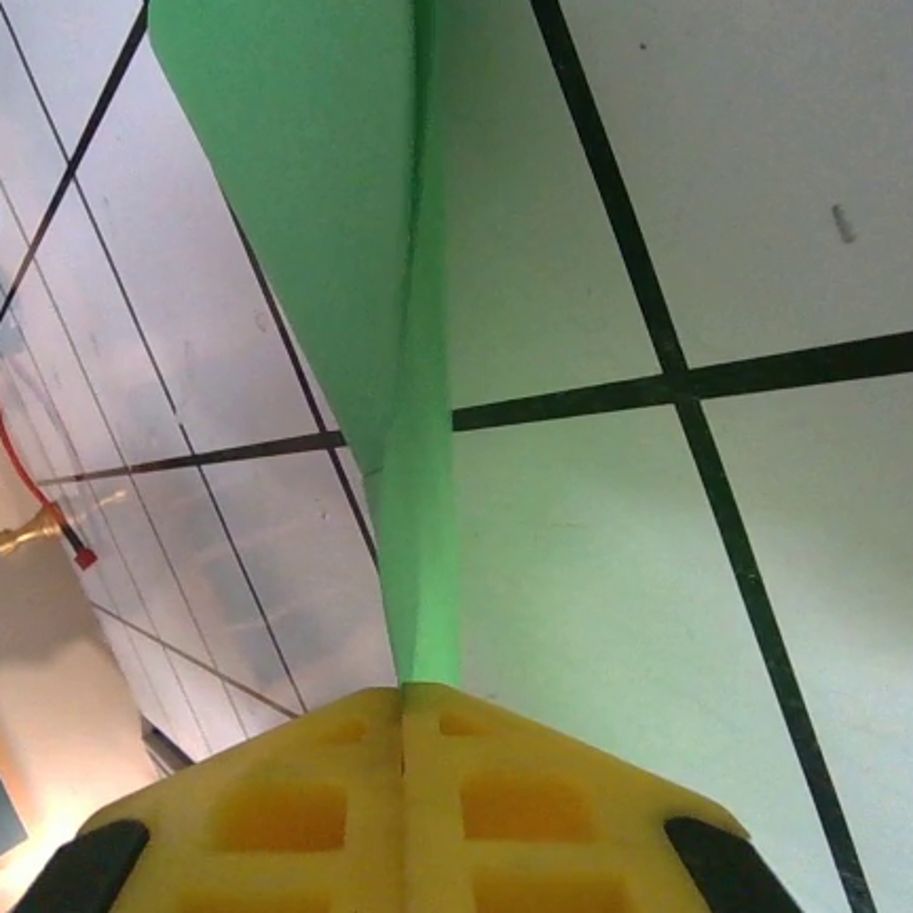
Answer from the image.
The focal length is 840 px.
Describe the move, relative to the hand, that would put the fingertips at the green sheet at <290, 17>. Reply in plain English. 1.7 cm to the left, 7.1 cm up and 8.1 cm forward from the fingertips.
